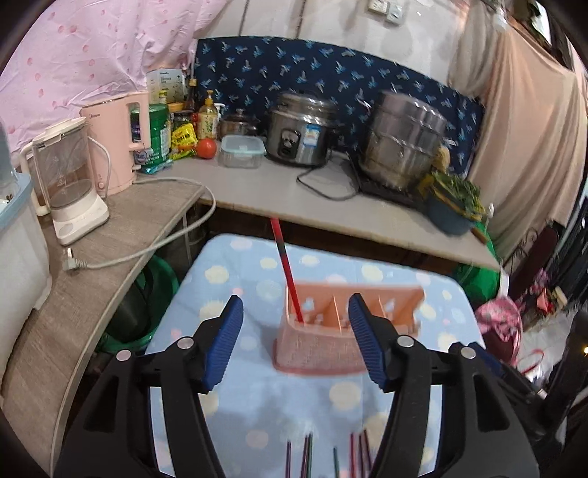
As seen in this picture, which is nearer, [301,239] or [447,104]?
[301,239]

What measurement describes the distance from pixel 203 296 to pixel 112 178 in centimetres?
38.5

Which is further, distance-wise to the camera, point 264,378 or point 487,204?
point 487,204

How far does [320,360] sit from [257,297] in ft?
0.579

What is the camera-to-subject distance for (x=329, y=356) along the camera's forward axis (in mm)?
251

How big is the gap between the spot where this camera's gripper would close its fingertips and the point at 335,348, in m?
0.145

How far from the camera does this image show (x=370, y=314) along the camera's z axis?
0.095 metres

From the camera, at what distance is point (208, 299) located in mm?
369

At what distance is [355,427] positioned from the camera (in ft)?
0.758

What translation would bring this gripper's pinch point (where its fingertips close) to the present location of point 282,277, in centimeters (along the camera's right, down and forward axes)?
(-2.4, 4.2, 31.6)

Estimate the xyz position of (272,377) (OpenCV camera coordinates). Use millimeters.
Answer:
(-33, 202, 284)

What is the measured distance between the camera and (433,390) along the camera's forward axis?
274mm

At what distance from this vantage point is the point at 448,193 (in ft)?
1.990

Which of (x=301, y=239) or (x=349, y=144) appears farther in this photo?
(x=349, y=144)

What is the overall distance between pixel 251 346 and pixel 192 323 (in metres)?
0.105

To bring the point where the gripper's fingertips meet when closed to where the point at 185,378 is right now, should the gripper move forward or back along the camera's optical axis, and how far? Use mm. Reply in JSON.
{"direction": "back", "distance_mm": 74}

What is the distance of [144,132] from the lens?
0.421m

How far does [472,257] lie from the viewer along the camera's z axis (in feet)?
1.983

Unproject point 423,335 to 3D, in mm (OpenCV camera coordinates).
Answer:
(260, 196, 372)

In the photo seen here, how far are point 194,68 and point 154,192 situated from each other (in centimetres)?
80.0

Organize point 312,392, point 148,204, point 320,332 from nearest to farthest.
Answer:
point 320,332
point 312,392
point 148,204

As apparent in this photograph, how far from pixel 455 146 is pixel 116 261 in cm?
129.2

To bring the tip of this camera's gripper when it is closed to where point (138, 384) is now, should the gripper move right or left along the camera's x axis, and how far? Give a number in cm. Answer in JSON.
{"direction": "left", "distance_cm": 5.7}

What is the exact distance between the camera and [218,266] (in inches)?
17.24

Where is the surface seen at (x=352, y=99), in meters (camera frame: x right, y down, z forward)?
(0.262, -0.627, 0.854)

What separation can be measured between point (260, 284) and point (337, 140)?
876 millimetres

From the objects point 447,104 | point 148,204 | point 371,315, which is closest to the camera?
point 371,315
